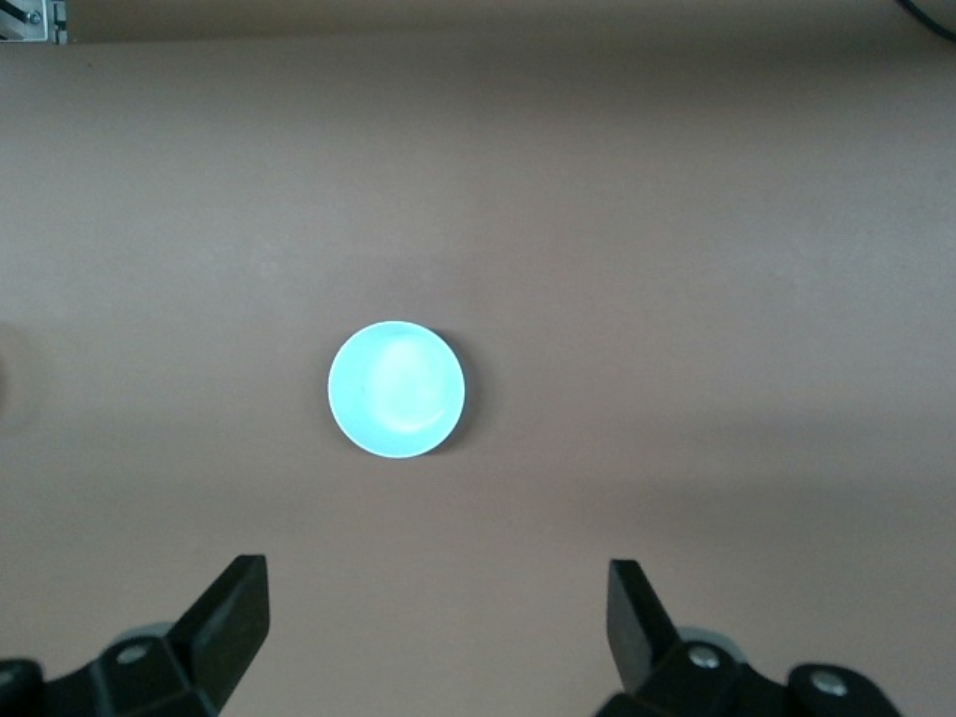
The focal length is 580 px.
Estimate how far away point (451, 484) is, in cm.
54.7
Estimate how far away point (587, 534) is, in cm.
53.9
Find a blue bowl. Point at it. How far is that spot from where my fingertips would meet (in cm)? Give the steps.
Where the fingertips would meet: pixel (443, 571), depth ≈ 16.4 cm
Blue bowl: pixel (396, 387), depth ≈ 54.3 cm
Forward = object depth − fingertip depth = 54.3 − 16.4 = 37.9 cm
Right of the fingertips ≈ -6.9 cm
Down from the fingertips ≈ -3.5 cm
Total distance = √(forward² + right² + down²) = √(37.9² + (-6.9)² + (-3.5)²) = 38.7 cm
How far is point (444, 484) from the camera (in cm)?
54.8
